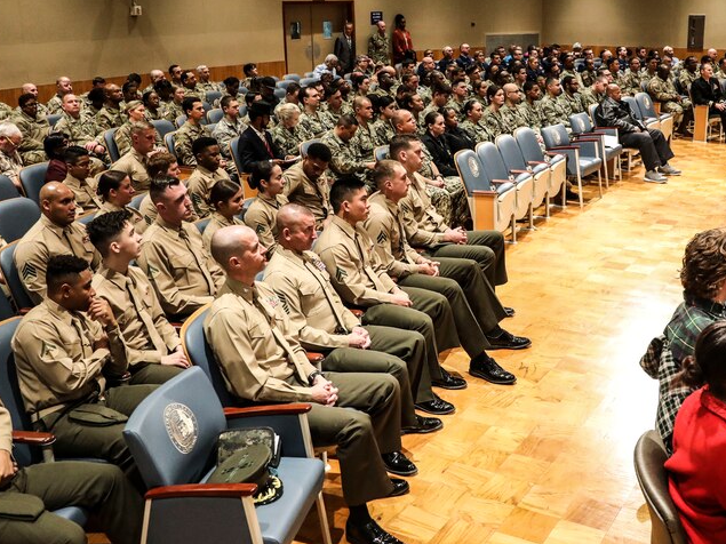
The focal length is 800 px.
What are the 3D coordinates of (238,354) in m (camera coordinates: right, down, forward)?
(-0.46, 0.31, 3.09)

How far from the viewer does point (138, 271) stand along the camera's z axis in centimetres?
379

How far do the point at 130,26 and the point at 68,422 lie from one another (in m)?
8.87

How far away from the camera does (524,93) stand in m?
9.76

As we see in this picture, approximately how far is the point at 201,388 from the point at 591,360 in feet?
8.32

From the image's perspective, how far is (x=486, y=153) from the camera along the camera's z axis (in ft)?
21.7

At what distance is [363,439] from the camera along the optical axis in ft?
10.1

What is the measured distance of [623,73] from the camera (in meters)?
11.5

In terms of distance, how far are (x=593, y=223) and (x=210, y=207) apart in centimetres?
391

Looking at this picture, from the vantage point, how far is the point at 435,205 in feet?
20.8

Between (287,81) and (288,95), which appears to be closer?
(288,95)

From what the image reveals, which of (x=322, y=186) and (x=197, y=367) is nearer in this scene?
(x=197, y=367)

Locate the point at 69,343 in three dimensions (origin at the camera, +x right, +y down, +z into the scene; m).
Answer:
(-1.10, 0.27, 3.17)

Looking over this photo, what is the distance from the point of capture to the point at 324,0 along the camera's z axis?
13564 mm

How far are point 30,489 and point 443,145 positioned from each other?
5350 millimetres

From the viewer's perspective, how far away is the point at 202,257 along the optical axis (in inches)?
166

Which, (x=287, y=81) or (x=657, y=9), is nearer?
(x=287, y=81)

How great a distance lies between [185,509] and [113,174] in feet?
8.12

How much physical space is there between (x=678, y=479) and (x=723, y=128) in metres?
11.3

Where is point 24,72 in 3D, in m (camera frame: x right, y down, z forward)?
(-4.02, -2.40, 9.87)

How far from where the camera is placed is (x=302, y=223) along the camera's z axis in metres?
3.64

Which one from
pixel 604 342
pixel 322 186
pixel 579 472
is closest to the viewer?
pixel 579 472

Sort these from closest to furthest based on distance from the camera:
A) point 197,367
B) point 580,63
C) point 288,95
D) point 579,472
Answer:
point 197,367 < point 579,472 < point 288,95 < point 580,63
